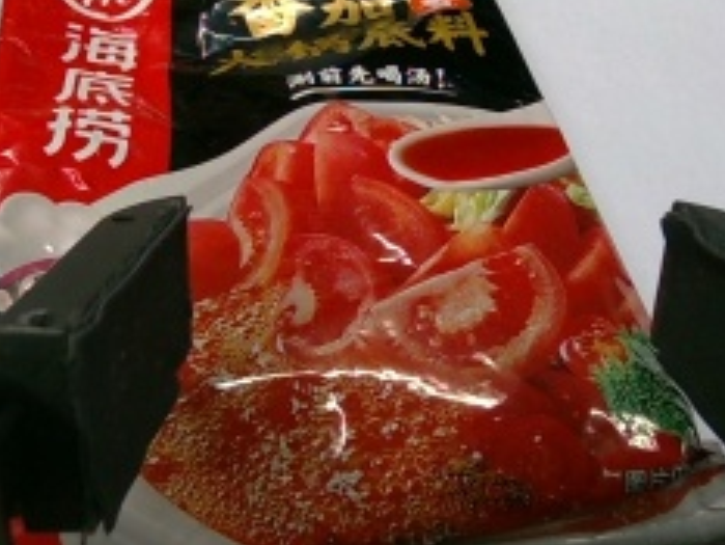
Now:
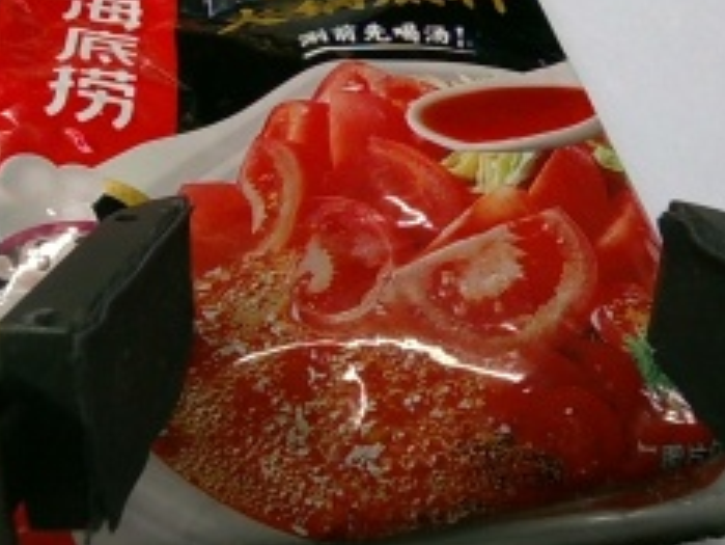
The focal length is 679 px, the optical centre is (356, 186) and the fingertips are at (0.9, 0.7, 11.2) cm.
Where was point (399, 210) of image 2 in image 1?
[381, 246]
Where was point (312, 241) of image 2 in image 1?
[297, 275]
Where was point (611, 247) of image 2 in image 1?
[580, 281]
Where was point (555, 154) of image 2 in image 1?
[529, 191]
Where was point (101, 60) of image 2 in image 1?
[97, 101]
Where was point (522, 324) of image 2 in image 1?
[493, 355]
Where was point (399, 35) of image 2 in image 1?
[383, 77]
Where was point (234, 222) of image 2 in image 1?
[223, 257]
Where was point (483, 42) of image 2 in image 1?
[463, 83]
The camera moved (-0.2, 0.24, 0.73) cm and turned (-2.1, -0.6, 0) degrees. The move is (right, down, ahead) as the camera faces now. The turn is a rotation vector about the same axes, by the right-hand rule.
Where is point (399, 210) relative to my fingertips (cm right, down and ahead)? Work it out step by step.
Match in image 1: (381, 246)
Lens distortion: small, but the parallax is too slight for a reliable depth
Depth by eye ≈ 12.2 cm
Right of the camera = (x − centre x) × depth ÷ focal length = (399 − 356) × 12.2 ÷ 679 = 0.8 cm
Down from the camera = (y − centre y) × depth ÷ focal length = (210 − 186) × 12.2 ÷ 679 = 0.4 cm
From the fingertips = (right, down, depth) − fingertips = (0.8, 0.4, 12.2) − (0.9, 0.7, 11.2) = (-0.1, -0.3, 1.0) cm
Would closing now pinch that exact spot? maybe
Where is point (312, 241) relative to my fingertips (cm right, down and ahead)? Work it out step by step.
Match in image 1: (297, 275)
Lens distortion: small
Corrected for the turn = (297, 275) rotated by (2.1, 0.6, 0) degrees = (304, 250)
Parallax in y = 250 − 241 = 9 px, too small to triangulate
Depth by eye ≈ 11.8 cm
Right of the camera = (x − centre x) × depth ÷ focal length = (312 − 356) × 11.8 ÷ 679 = -0.8 cm
Down from the camera = (y − centre y) × depth ÷ focal length = (241 − 186) × 11.8 ÷ 679 = 1.0 cm
From the fingertips = (right, down, depth) − fingertips = (-0.8, 1.0, 11.8) − (0.9, 0.7, 11.2) = (-1.7, 0.3, 0.6) cm
Would closing now pinch that exact spot? yes
